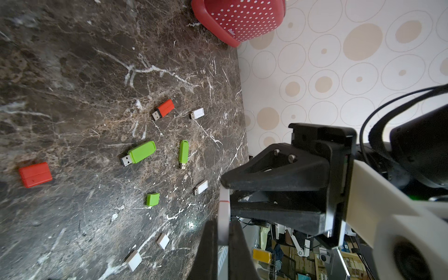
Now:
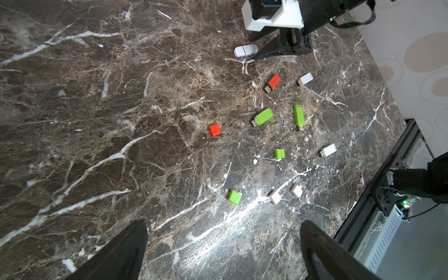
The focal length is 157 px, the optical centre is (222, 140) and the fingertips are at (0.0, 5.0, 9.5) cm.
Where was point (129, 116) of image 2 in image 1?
out of view
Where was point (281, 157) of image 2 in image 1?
[154, 203]
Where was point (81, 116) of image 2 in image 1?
out of view
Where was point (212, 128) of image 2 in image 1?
[28, 172]
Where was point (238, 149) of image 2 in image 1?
[87, 202]
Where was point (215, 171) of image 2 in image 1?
[16, 257]
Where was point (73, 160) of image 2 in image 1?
out of view
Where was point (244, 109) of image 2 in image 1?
[114, 138]
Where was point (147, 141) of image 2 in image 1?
out of view
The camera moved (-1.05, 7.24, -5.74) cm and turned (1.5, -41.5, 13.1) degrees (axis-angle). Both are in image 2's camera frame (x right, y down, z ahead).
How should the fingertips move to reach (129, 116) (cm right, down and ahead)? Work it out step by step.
Match in image 1: out of view, so can't triangulate
Depth: about 22.7 cm
Right of the camera: about -13.4 cm
Down from the camera: about -3.2 cm
From the fingertips = (right, down, depth) - fingertips = (-13.4, -3.2, 22.7) - (0.0, 5.0, 9.5) = (-13.4, -8.2, 13.2) cm
Between the fingers? no
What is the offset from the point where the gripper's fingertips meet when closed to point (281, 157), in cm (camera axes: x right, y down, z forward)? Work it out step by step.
Match in image 1: (154, 203)
Lens distortion: small
Corrected for the turn = (154, 203) rotated by (-1.5, 41.5, -13.1) degrees = (289, 208)
Disparity in y = 208 - 157 = 51 px
Pixels from centre = 208 - 140 = 68 px
Depth = (focal length * move down - pixels from centre * move ahead) / disparity = (157 * 7.24 - 68 * (-5.74)) / 51 = (1136.68 - (-390.32)) / 51 = 1527 / 51 = 29.9 cm
Right of the camera: about 11.5 cm
Down from the camera: about 3.1 cm
From the fingertips = (right, down, depth) - fingertips = (11.5, 3.1, 29.9) - (0.0, 5.0, 9.5) = (11.5, -1.9, 20.4) cm
Between the fingers? no
